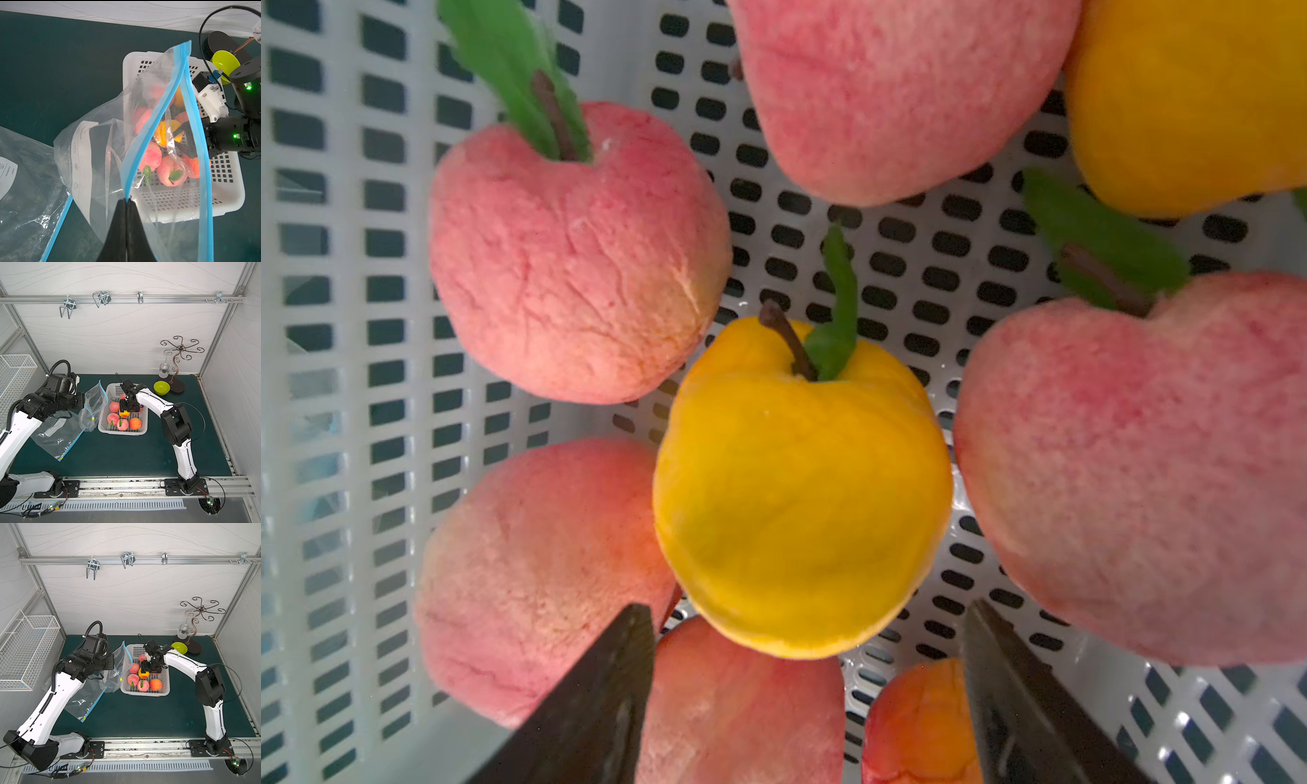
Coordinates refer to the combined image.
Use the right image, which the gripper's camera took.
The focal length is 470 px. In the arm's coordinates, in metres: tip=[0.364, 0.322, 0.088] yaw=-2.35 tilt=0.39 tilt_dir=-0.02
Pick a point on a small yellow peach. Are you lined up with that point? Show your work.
Small yellow peach: pixel (802, 490)
Spot straight below the gripper: (802, 633)
Error right in the image ≈ 0.002 m
Error up in the image ≈ 0.031 m
Image right, in the arm's axes = (cos(yaw), sin(yaw)) = (cos(-2.35), sin(-2.35)) = (-0.703, -0.711)
Image up, in the arm's axes = (-sin(yaw), cos(yaw)) = (0.711, -0.703)
Move = error right × image right + error up × image up = 0.002 × (-0.703, -0.711) + 0.031 × (0.711, -0.703) = (0.021, -0.023) m
Target = tip + move = (0.364, 0.322) + (0.021, -0.023) = (0.385, 0.299) m
Length of the move = √(0.021² + (-0.023)²) = 0.031 m
Lined up (within 0.02 m)? 0.031 ≥ 0.02, so no
